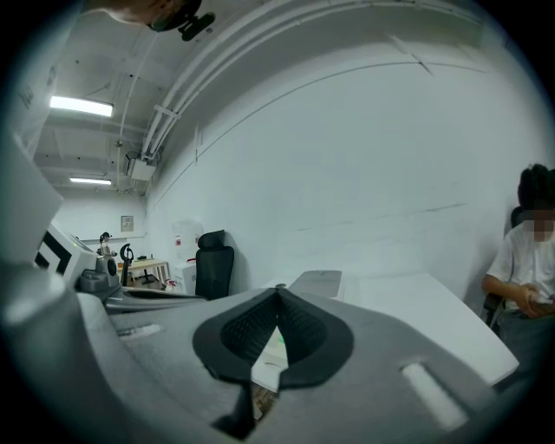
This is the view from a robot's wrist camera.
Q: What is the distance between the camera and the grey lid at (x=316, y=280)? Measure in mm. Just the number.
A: 523
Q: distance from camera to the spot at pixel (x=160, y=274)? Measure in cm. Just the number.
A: 243.9
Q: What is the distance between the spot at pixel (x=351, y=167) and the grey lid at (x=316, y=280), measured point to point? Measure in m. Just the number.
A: 0.602
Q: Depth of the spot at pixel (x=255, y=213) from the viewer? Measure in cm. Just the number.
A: 95.1
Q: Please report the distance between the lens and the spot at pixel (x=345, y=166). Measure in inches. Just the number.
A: 25.3
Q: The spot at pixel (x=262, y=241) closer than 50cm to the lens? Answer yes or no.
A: No
